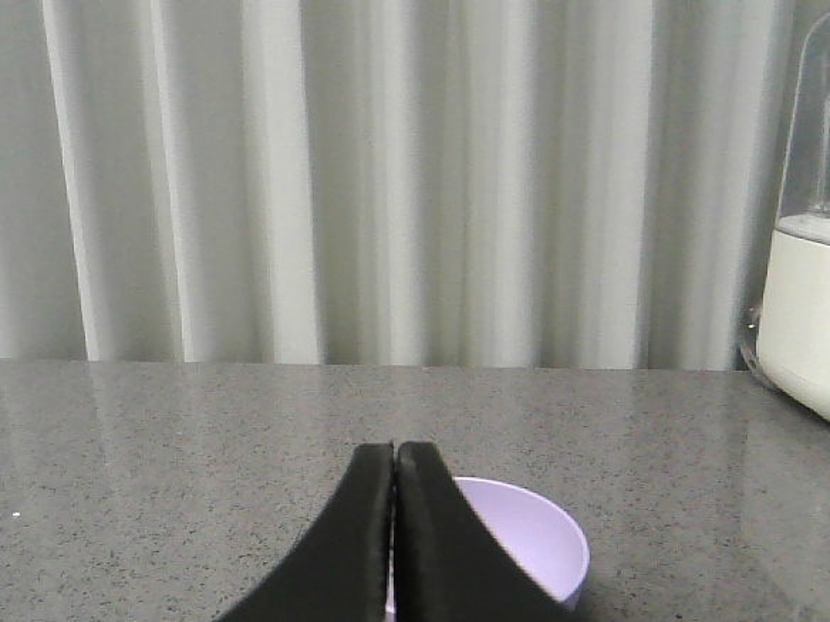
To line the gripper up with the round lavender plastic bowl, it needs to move 7.7 cm right.
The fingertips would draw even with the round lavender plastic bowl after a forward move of 23.4 cm.
